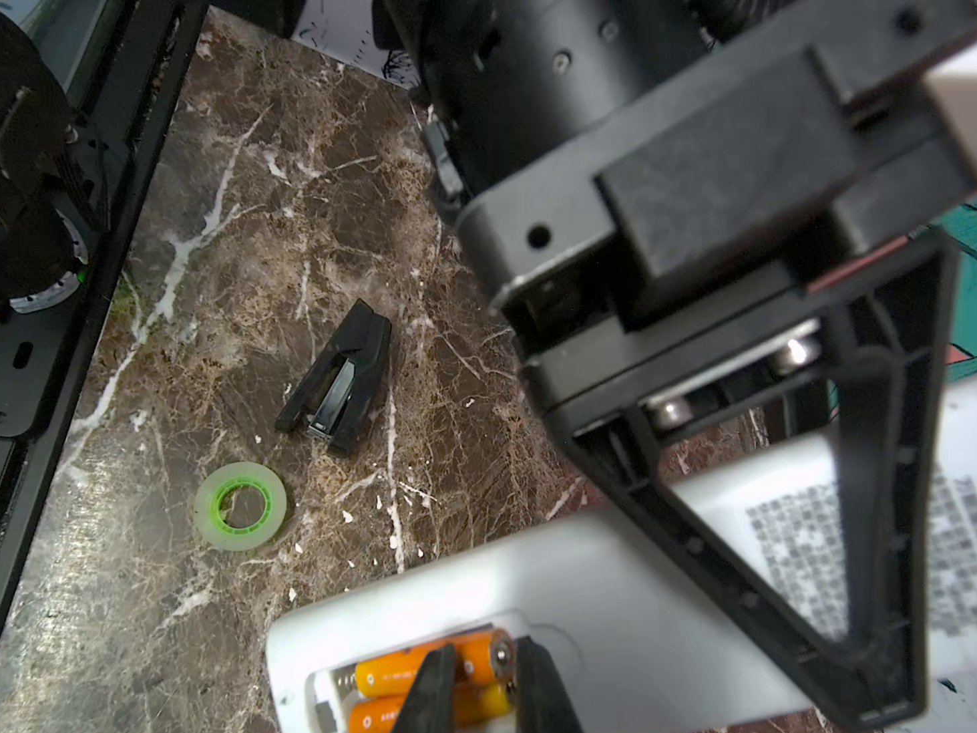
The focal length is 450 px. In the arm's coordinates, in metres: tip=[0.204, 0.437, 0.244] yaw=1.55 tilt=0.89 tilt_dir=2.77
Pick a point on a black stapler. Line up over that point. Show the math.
Black stapler: pixel (337, 379)
Spot straight below the gripper: (469, 669)
Error right in the picture ≈ -0.019 m
Error up in the picture ≈ 0.144 m
Picture right, in the arm's axes = (cos(yaw), sin(yaw)) = (cos(1.55), sin(1.55)) = (0.021, 1.000)
Picture up, in the arm's axes = (-sin(yaw), cos(yaw)) = (-1.000, 0.021)
Move = error right × picture right + error up × picture up = -0.019 × (0.021, 1.000) + 0.144 × (-1.000, 0.021) = (-0.144, -0.016) m
New position = tip + move = (0.204, 0.437) + (-0.144, -0.016) = (0.060, 0.421) m
Length of the move = √((-0.144)² + (-0.016)²) = 0.145 m
Lined up before the move (within 0.02 m)? 0.145 ≥ 0.02, so no
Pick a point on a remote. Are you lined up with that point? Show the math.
Remote: pixel (611, 589)
Spot straight below the gripper: (469, 669)
Error right in the picture ≈ 0.026 m
Error up in the picture ≈ 0.015 m
Picture right, in the arm's axes = (cos(yaw), sin(yaw)) = (cos(1.55), sin(1.55)) = (0.021, 1.000)
Picture up, in the arm's axes = (-sin(yaw), cos(yaw)) = (-1.000, 0.021)
Move = error right × picture right + error up × picture up = 0.026 × (0.021, 1.000) + 0.015 × (-1.000, 0.021) = (-0.014, 0.026) m
New position = tip + move = (0.204, 0.437) + (-0.014, 0.026) = (0.190, 0.463) m
Length of the move = √((-0.014)² + 0.026²) = 0.030 m
Lined up (within 0.02 m)? 0.030 ≥ 0.02, so no
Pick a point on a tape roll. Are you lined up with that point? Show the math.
Tape roll: pixel (241, 506)
Spot straight below the gripper: (469, 669)
Error right in the picture ≈ -0.066 m
Error up in the picture ≈ 0.064 m
Picture right, in the arm's axes = (cos(yaw), sin(yaw)) = (cos(1.55), sin(1.55)) = (0.021, 1.000)
Picture up, in the arm's axes = (-sin(yaw), cos(yaw)) = (-1.000, 0.021)
Move = error right × picture right + error up × picture up = -0.066 × (0.021, 1.000) + 0.064 × (-1.000, 0.021) = (-0.065, -0.065) m
New position = tip + move = (0.204, 0.437) + (-0.065, -0.065) = (0.139, 0.372) m
Length of the move = √((-0.065)² + (-0.065)²) = 0.092 m
Lined up (within 0.02 m)? 0.092 ≥ 0.02, so no
